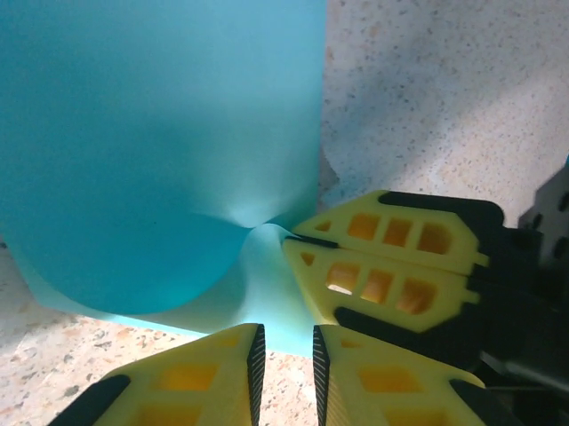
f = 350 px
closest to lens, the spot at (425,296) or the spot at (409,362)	the spot at (409,362)
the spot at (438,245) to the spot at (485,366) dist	3.6 centimeters
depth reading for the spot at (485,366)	9.7 centimeters
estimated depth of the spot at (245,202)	11.6 centimeters
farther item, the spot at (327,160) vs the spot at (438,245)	the spot at (327,160)
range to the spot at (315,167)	13.2 centimeters
